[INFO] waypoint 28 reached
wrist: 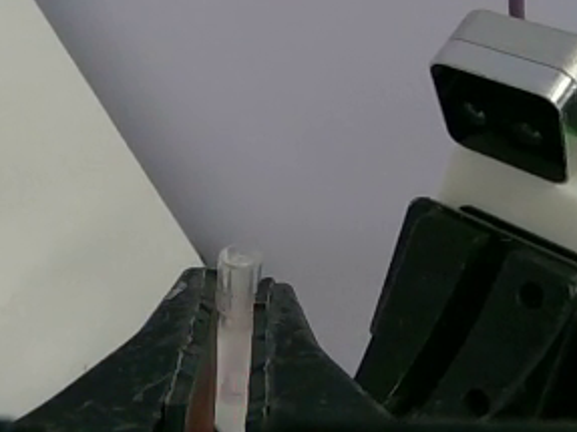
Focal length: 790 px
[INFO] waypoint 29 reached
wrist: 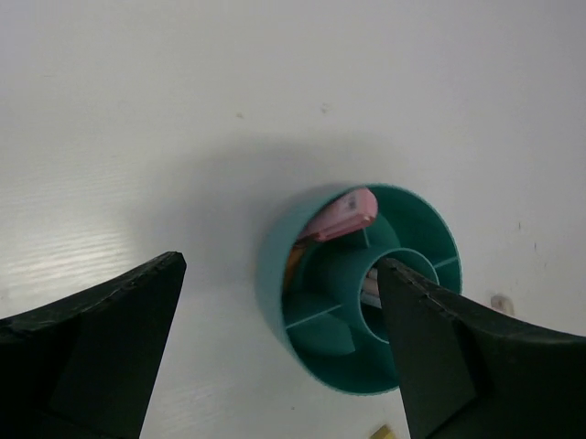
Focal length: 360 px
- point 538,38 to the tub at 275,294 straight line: 45.7cm
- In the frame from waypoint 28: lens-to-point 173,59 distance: 78.4cm
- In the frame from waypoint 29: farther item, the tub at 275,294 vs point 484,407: the tub at 275,294
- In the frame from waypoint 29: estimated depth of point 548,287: 43.6cm
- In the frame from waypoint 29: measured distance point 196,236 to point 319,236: 11.3cm
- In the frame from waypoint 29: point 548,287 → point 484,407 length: 46.3cm
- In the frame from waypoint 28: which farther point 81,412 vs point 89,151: point 89,151
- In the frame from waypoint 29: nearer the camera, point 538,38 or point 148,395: point 148,395
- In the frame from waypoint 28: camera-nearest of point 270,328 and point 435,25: point 270,328
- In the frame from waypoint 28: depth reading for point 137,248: 73.3cm
